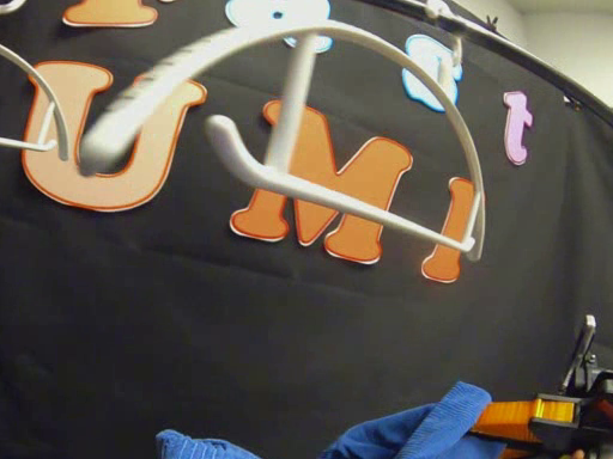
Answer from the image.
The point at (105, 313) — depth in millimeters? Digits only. 657
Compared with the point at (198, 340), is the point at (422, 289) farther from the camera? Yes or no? yes
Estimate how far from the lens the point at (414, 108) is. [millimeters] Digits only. 841
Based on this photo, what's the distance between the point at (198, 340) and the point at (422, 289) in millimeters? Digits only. 530
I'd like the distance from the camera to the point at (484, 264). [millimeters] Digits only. 905
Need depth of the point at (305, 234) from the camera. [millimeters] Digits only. 765
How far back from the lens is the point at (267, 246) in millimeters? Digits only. 747
